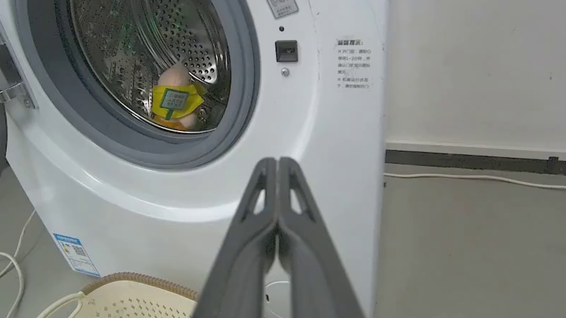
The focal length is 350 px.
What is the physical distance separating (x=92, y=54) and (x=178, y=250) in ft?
1.134

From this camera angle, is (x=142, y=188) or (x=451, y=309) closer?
(x=142, y=188)

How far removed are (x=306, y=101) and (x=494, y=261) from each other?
563 mm

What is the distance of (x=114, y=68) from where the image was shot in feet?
1.870

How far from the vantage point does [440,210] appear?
0.818 m

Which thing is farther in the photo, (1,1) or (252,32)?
(1,1)

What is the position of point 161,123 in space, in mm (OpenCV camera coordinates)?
(-217, -64, 610)

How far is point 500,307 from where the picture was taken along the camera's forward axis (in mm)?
612

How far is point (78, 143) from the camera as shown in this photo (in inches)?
20.65

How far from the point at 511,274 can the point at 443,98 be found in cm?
40.6

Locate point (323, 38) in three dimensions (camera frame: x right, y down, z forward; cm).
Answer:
(3.6, -10.9, 31.4)

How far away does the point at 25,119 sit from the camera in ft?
1.699

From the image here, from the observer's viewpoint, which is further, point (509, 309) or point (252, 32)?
point (509, 309)

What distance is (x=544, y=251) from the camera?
2.279ft

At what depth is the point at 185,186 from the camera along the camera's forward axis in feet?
1.652

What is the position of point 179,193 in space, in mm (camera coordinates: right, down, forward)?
(-155, 52, 515)

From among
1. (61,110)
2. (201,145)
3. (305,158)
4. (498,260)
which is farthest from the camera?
(498,260)

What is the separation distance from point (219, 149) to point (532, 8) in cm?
69.7

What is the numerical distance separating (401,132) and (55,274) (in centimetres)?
90.4

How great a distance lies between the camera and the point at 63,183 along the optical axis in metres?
0.559

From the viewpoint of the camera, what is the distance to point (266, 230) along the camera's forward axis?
0.081 metres

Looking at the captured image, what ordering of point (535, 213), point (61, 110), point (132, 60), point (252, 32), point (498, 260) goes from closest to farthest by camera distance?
point (252, 32), point (61, 110), point (132, 60), point (498, 260), point (535, 213)

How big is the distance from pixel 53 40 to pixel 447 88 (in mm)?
798
